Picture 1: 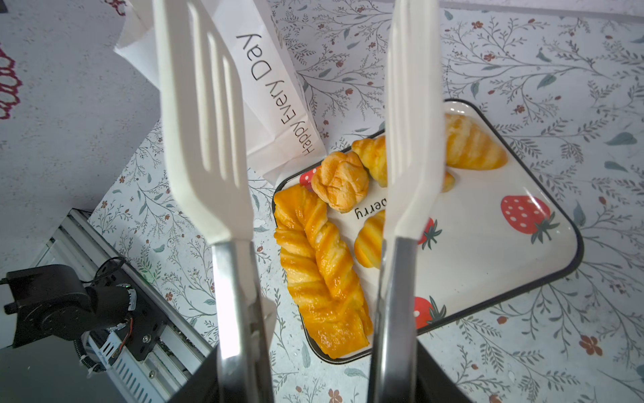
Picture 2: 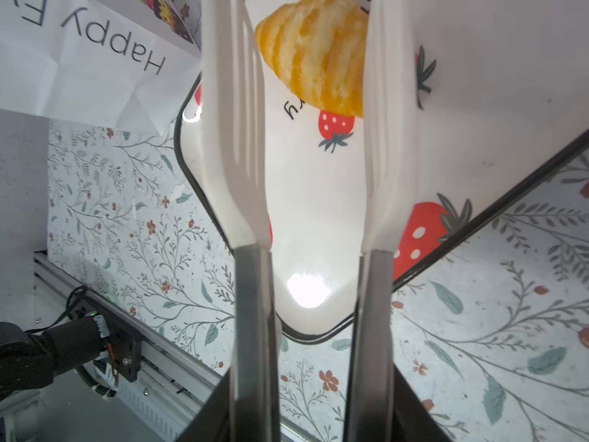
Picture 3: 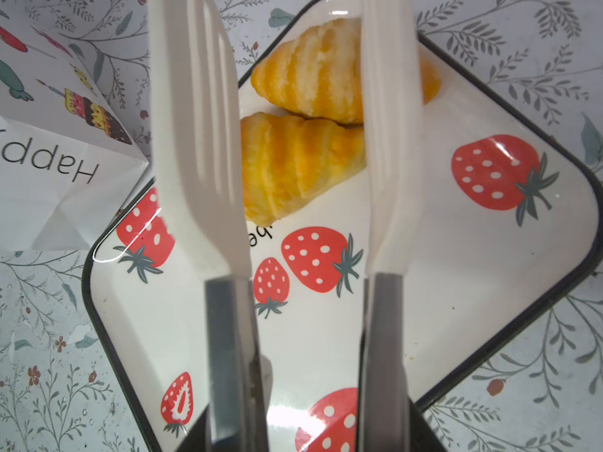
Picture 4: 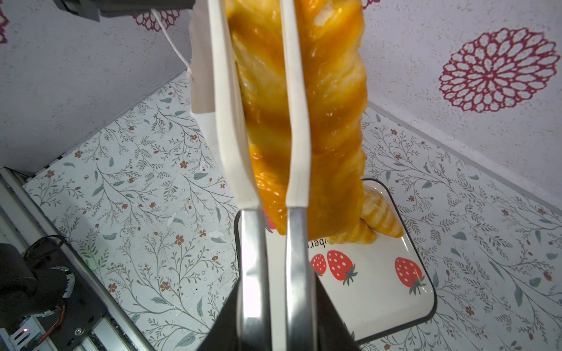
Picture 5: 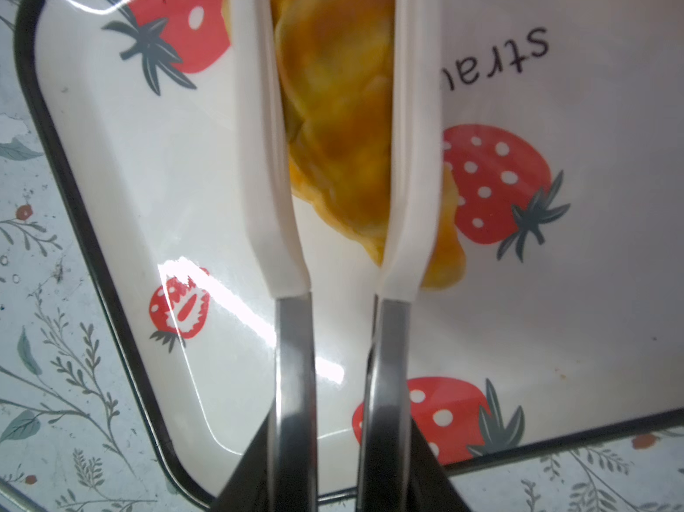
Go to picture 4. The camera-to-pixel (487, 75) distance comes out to 42.0 centimeters.
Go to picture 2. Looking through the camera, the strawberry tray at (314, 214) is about 21.4 centimeters away.
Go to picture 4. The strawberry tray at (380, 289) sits 37.8 centimeters from the camera.
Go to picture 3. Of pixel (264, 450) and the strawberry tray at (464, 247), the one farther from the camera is the strawberry tray at (464, 247).
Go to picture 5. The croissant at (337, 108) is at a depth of 8.6 centimeters.
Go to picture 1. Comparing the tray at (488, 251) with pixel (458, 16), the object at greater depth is pixel (458, 16).
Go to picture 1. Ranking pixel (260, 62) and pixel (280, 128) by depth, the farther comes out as pixel (280, 128).
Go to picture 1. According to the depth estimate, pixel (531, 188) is 29.5 centimeters from the camera.
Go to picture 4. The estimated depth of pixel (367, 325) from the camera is 35.1 centimeters.
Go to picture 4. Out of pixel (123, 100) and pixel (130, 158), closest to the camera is pixel (130, 158).
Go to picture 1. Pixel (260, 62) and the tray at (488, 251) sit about 34.6 centimeters from each other.
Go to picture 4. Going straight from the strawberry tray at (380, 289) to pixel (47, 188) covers 72.7 centimeters.
